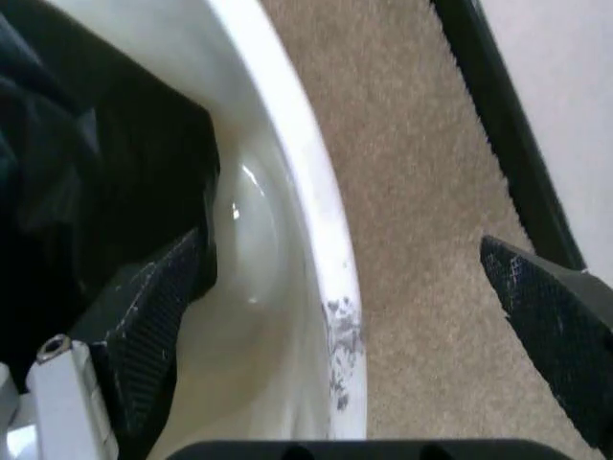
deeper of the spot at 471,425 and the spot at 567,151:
spot at 471,425
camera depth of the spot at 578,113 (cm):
24.0
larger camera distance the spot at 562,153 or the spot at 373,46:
spot at 373,46
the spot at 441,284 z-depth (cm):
35.9
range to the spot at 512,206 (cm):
35.0
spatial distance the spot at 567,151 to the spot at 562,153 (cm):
0.5
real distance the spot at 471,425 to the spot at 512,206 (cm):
19.7
